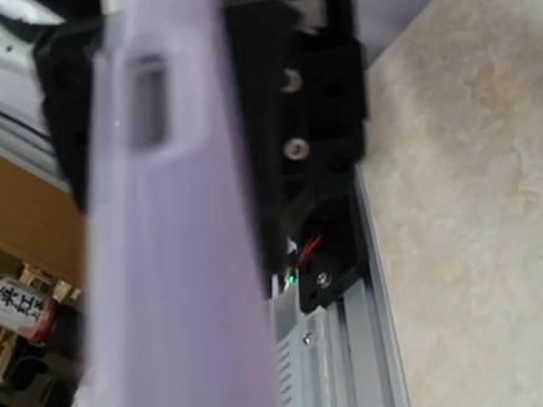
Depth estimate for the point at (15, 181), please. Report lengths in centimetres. 151.9 centimetres
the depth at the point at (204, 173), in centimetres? 5.9 centimetres
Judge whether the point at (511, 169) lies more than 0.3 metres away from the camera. Yep
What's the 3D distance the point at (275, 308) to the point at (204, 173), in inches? 19.4 inches
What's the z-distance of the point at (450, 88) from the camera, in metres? 0.497 metres
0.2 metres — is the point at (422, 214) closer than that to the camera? Nope
